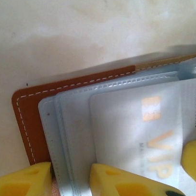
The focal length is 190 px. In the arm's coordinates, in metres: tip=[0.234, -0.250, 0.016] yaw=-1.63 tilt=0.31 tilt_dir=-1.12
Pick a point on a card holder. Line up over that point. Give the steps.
Card holder: pixel (28, 115)
Going straight down, the gripper lands at: (72, 171)
Error right in the picture ≈ -0.020 m
Error up in the picture ≈ 0.030 m
Picture right, in the arm's axes = (cos(yaw), sin(yaw)) = (cos(-1.63), sin(-1.63)) = (-0.059, -0.998)
Picture up, in the arm's axes = (-sin(yaw), cos(yaw)) = (0.998, -0.059)
Move = error right · picture right + error up · picture up = -0.020 · (-0.059, -0.998) + 0.030 · (0.998, -0.059) = (0.031, 0.018) m
New position = tip + move = (0.234, -0.250) + (0.031, 0.018) = (0.265, -0.232) m
Length of the move = √(0.031² + 0.018²) = 0.036 m
Lined up already (within 0.02 m)? 0.036 ≥ 0.02, so no
